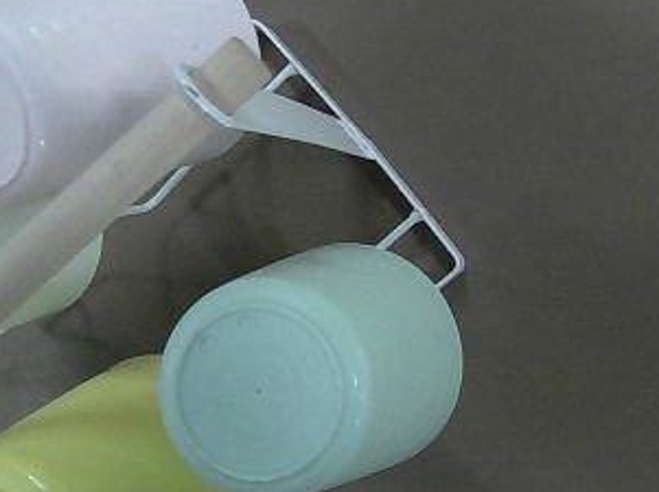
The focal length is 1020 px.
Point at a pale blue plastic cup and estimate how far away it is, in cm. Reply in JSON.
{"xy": [307, 372], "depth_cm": 25.2}
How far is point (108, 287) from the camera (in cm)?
43.0
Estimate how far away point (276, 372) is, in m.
0.254
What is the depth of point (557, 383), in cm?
40.5
